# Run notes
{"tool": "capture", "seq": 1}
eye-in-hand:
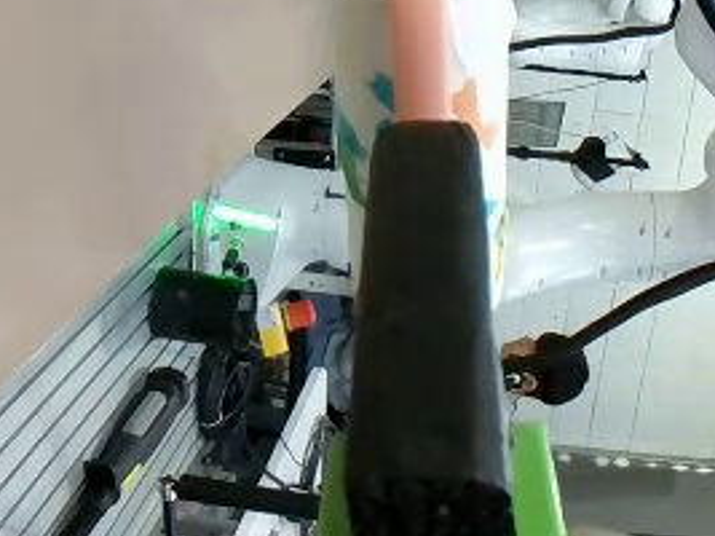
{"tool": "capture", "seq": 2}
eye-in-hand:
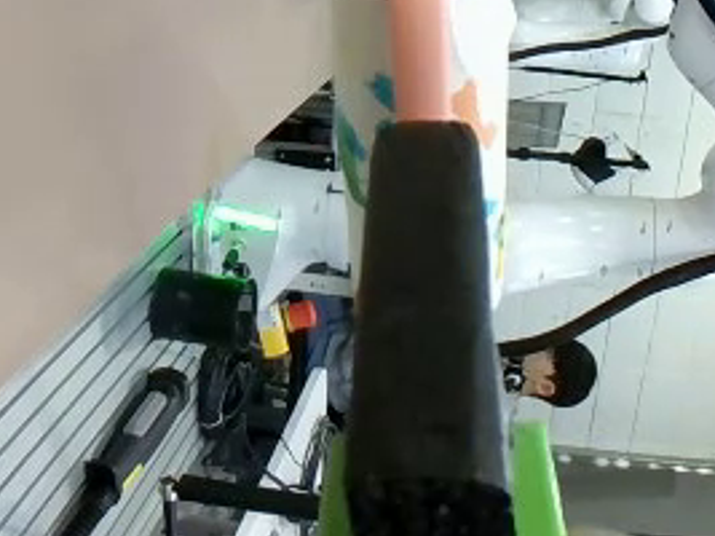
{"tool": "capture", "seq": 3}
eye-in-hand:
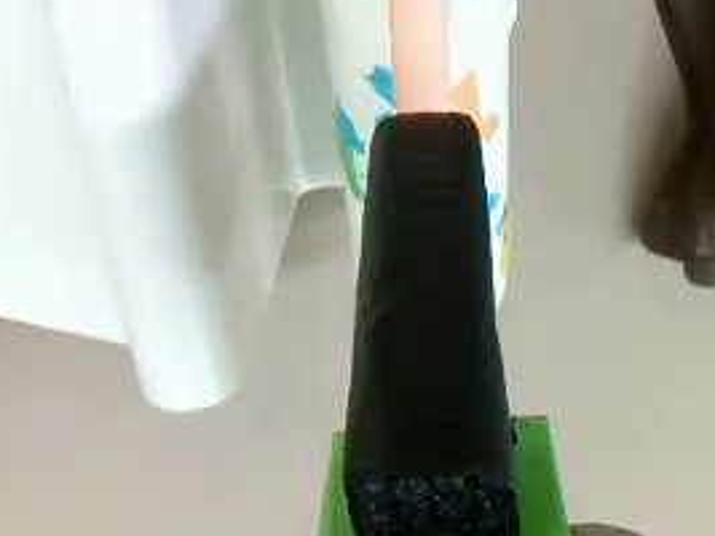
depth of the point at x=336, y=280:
33.9 cm.
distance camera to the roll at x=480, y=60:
21.1 cm.
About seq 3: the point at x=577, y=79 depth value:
35.4 cm.
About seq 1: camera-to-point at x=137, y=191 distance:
56.9 cm.
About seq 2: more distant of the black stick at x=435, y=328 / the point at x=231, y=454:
The point at x=231, y=454.
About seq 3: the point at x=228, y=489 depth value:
35.4 cm.
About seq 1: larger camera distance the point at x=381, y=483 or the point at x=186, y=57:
The point at x=186, y=57.
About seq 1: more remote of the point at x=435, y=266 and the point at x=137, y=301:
The point at x=137, y=301.
